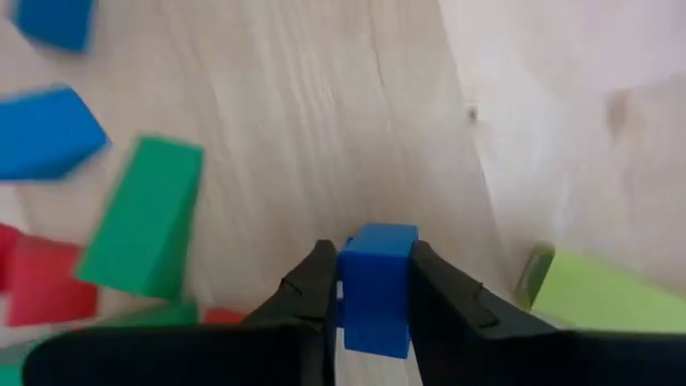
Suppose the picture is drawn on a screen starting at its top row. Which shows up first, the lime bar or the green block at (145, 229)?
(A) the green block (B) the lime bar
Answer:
A
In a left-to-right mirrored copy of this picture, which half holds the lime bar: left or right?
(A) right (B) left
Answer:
B
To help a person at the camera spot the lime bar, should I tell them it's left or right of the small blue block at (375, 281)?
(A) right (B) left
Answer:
A
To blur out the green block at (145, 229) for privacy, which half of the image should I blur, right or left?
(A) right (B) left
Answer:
B
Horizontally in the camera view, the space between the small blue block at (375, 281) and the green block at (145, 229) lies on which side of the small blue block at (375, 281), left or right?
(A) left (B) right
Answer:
A
